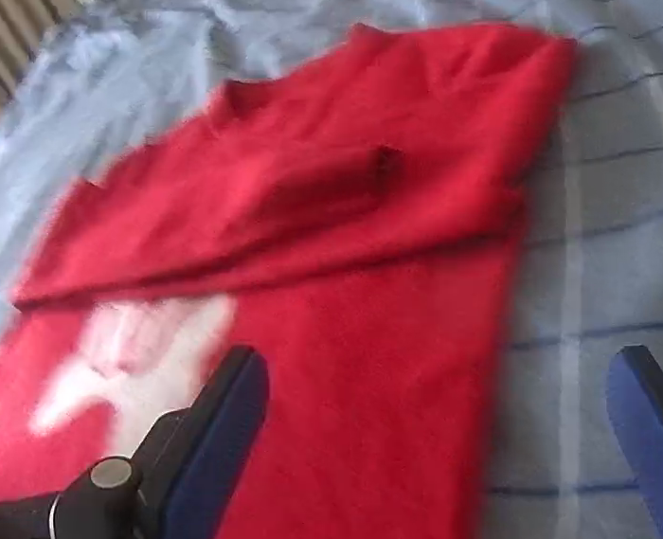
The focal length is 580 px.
- Tell me how far into the scene the spot at pixel (132, 203) sits, measured from the camera. Use inches. Round it.
= 17
- is the spot at pixel (425, 424) closer than 4 inches to the camera
= nope
- Tell me which of the spot at pixel (300, 80) and the spot at pixel (126, 360) is more distant from the lens.
= spot at pixel (300, 80)
- Could you estimate how far the spot at pixel (433, 46) is from the camera? Use inches. Round it.
= 14
- Depth to the spot at pixel (350, 279), please. Use inches. Round it.
= 10
- Distance between the spot at pixel (132, 203) and the spot at pixel (433, 46) please
Use inches. Round it.
= 10
- What distance is the spot at pixel (556, 332) from the camera at? Use inches. Round it.
= 7
